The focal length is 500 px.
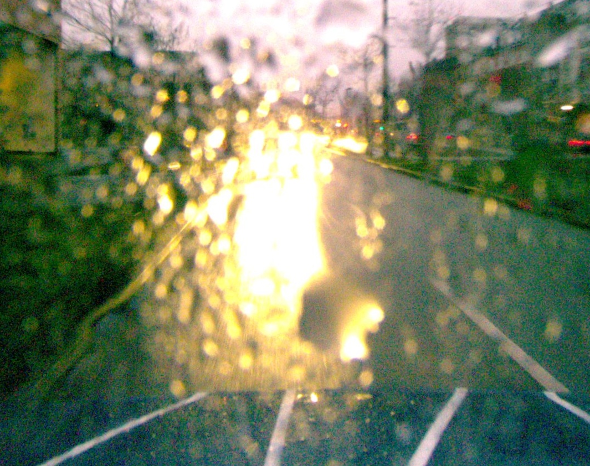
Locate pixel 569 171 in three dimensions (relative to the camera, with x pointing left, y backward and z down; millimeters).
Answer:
(-10657, -19523, -2420)

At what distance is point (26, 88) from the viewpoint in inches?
1109

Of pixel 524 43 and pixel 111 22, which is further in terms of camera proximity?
pixel 524 43

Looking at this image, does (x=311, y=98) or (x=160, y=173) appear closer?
(x=160, y=173)

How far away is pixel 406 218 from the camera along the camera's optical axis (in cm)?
973

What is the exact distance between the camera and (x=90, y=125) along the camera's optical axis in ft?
173

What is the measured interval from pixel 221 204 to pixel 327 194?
2930 mm

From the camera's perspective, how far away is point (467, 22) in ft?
58.3

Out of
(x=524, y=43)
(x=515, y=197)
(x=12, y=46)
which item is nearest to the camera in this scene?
(x=515, y=197)

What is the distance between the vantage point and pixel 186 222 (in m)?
9.02

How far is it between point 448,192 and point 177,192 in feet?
23.6

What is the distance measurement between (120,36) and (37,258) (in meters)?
13.1

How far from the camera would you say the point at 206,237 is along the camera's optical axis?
8.48 meters

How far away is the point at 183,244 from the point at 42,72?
25.6 meters

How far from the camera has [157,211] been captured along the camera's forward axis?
33.0 ft

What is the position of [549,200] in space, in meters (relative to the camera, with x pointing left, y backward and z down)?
(-5.19, -10.35, -0.71)

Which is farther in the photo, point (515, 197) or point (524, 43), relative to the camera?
point (524, 43)

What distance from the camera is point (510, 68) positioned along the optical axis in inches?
3007

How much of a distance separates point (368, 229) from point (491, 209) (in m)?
3.22

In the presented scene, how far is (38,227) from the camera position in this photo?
27.9 ft

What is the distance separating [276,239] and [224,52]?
25.9 meters

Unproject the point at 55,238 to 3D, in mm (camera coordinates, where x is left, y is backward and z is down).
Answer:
(3627, -7785, 42)

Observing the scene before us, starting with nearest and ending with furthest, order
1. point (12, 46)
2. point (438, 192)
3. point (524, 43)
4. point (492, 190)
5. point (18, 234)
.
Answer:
point (18, 234)
point (492, 190)
point (438, 192)
point (12, 46)
point (524, 43)
